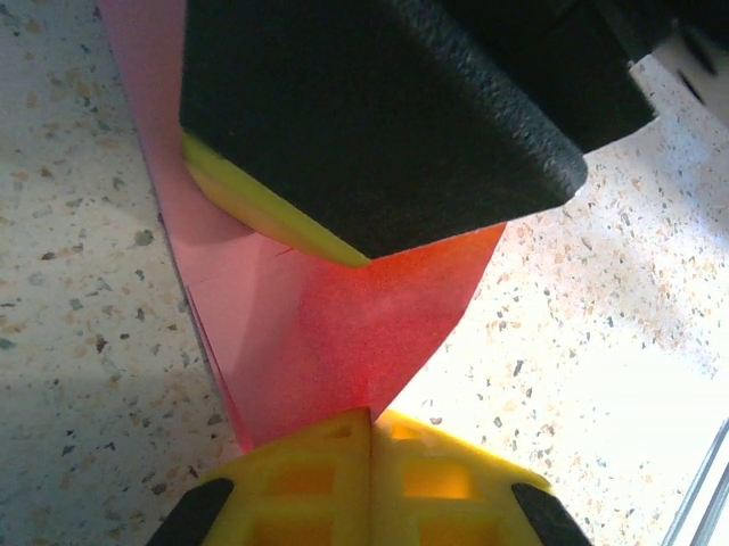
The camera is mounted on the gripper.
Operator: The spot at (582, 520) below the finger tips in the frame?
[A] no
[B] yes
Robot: [B]
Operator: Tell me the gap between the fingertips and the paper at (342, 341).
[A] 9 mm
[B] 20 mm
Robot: [B]
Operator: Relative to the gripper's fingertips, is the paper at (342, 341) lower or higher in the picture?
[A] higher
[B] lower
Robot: [A]
